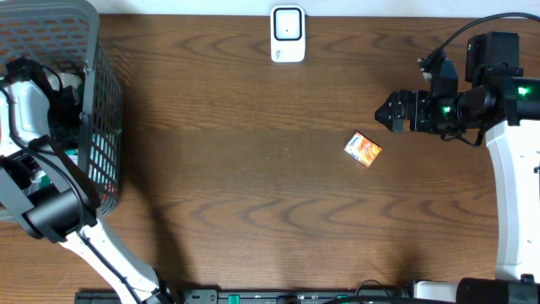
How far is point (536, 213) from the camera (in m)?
0.411
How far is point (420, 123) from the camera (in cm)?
60.7
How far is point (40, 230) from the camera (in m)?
0.524
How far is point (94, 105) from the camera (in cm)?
85.0
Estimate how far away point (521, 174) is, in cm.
42.5
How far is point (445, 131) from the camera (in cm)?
62.7
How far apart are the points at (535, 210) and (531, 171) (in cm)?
4.3
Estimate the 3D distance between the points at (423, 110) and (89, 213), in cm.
52.4
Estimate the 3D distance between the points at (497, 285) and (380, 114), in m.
0.347
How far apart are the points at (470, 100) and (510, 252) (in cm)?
19.8
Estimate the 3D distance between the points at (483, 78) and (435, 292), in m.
0.337
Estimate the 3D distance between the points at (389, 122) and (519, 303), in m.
0.334
